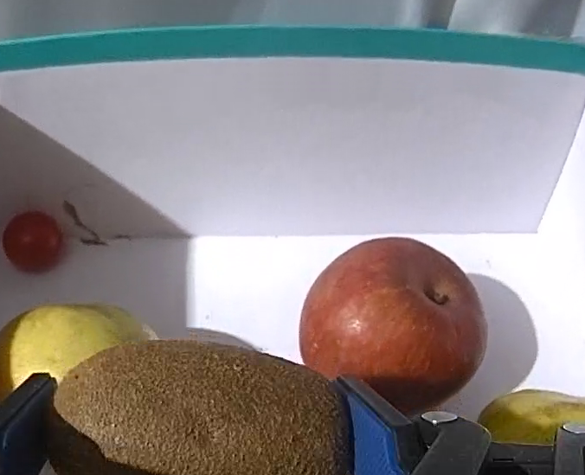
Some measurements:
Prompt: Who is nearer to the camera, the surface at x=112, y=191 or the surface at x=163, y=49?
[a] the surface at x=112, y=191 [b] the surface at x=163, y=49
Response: b

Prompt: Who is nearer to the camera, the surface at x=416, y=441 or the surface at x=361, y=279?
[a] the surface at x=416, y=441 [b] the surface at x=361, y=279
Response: a

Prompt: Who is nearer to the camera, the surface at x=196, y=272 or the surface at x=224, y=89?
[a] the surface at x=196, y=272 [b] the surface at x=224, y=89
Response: b

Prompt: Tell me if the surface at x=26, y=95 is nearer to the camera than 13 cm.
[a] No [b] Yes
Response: a

